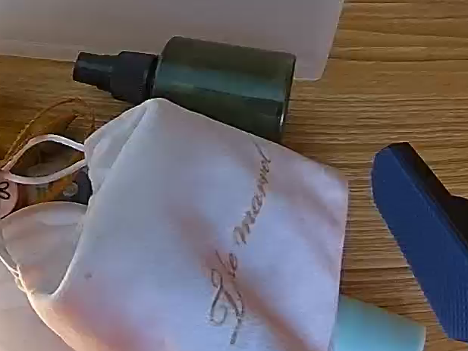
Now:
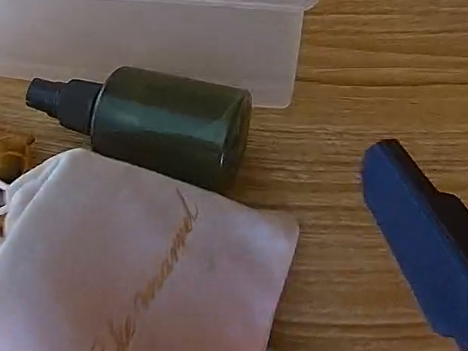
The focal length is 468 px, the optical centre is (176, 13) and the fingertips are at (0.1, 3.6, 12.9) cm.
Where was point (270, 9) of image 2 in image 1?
out of view
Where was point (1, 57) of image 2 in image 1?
[37, 37]
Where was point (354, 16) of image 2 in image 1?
[369, 4]
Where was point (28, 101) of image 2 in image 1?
[76, 74]
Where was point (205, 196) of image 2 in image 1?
[273, 146]
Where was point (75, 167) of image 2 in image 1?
[163, 113]
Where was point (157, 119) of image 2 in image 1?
[212, 82]
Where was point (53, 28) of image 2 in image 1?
[96, 1]
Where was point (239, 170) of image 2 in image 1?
[283, 135]
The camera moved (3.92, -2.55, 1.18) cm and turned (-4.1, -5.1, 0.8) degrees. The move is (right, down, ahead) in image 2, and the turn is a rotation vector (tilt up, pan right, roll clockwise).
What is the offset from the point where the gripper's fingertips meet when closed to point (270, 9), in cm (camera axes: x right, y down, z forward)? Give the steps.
In image 1: out of view, so can't triangulate
Estimated depth ~ 15.2 cm
Right of the camera = (x - centre x) * depth / focal length = (270 - 176) * 15.2 / 468 = 3.1 cm
Down from the camera = (y - centre y) * depth / focal length = (9 - 13) * 15.2 / 468 = -0.1 cm
Offset = (right, down, depth) - fingertips = (3.1, -0.1, 15.2) - (0.1, 3.6, 12.9) = (3.0, -3.7, 2.3) cm
Between the fingers? no
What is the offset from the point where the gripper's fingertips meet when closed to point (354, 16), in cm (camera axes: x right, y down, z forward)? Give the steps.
In image 1: (369, 4)
Lens distortion: noticeable, but triangulation still works here
Corrected for the turn = (369, 4) rotated by (4.1, 5.1, -0.8) degrees = (420, -34)
Disparity in x = 420 - 354 = 66 px
Pixels from centre = 420 - 176 = 244 px
Depth = (focal length * move right - pixels from centre * move ahead) / disparity = (468 * 3.92 - 244 * 1.18) / 66 = (1834.56 - 287.92) / 66 = 1546.64 / 66 = 23.4 cm
Right of the camera ~ 9.3 cm
Down from the camera ~ 0.1 cm
Offset = (right, down, depth) - fingertips = (9.3, 0.1, 23.4) - (0.1, 3.6, 12.9) = (9.2, -3.5, 10.5) cm
Between the fingers? no
